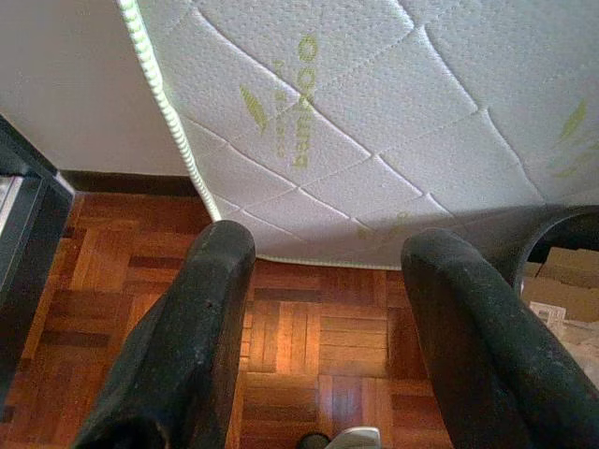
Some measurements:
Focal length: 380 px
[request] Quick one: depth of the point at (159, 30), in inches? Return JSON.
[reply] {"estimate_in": 9.9}
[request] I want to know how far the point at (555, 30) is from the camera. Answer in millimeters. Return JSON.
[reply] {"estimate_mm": 240}
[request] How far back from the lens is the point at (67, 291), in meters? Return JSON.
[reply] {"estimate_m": 0.719}
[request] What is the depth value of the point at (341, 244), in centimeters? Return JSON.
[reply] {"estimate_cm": 62.0}
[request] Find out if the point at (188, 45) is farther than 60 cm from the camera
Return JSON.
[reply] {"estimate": false}
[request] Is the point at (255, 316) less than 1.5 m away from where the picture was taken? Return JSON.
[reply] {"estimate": true}
